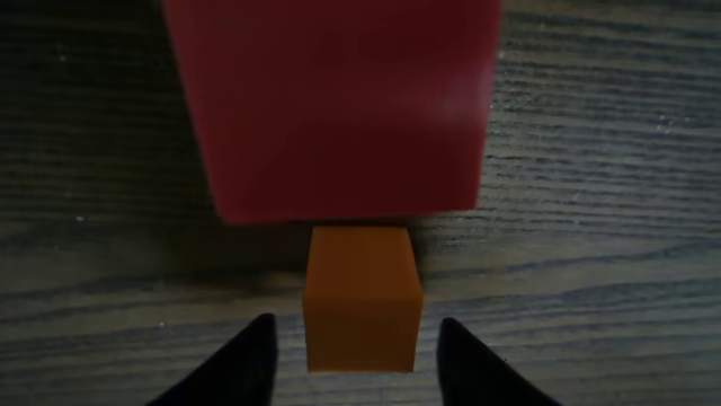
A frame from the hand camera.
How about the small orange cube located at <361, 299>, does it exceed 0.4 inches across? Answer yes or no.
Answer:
Yes.
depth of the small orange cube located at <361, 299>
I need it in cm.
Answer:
Maybe 7.6 centimetres.
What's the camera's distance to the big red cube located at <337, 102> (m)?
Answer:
The camera is 0.062 metres from the big red cube located at <337, 102>.
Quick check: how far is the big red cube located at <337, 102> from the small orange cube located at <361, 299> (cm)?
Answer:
Looks like 4.0 centimetres.
